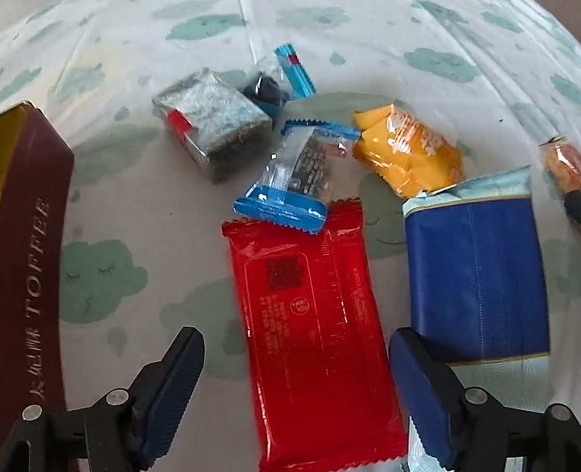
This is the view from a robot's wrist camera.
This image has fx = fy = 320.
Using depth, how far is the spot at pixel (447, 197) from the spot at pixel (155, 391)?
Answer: 0.114 metres
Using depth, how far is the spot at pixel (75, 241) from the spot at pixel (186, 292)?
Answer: 0.073 metres
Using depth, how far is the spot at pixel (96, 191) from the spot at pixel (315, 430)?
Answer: 0.162 metres
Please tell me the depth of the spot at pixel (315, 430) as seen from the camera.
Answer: 0.102 metres
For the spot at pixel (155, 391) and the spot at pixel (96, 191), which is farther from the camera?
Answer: the spot at pixel (96, 191)
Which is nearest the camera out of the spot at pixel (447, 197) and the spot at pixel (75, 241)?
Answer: the spot at pixel (447, 197)
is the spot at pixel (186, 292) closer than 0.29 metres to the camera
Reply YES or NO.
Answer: YES
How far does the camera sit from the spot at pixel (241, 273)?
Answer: 0.127 metres
